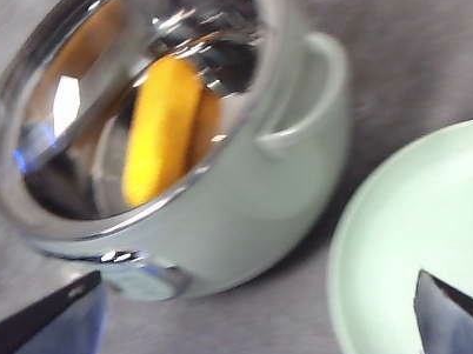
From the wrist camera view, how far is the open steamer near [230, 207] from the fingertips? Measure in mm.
Approx. 170 millimetres
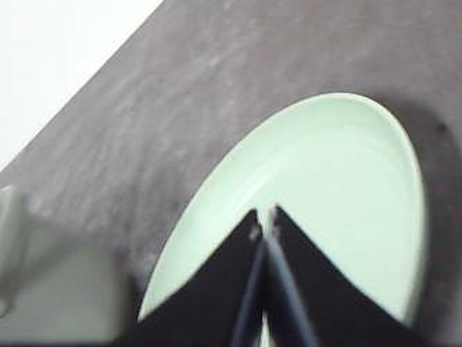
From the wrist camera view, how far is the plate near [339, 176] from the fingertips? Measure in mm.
Approx. 200 millimetres
